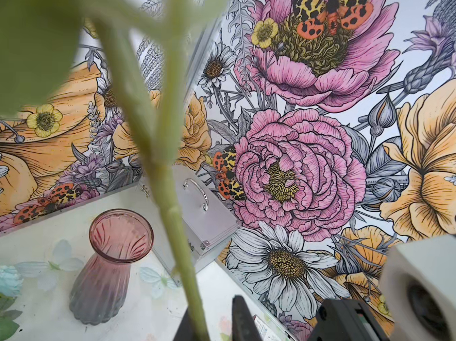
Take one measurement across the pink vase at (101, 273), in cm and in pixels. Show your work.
Physical size ≈ 22.4 cm
Endpoints: (79, 319), (133, 212)
Apparent size = √((133 - 79)² + (319 - 212)²) = 120 px
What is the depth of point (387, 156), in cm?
48.8
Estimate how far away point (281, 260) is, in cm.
67.7
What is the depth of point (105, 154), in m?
0.614
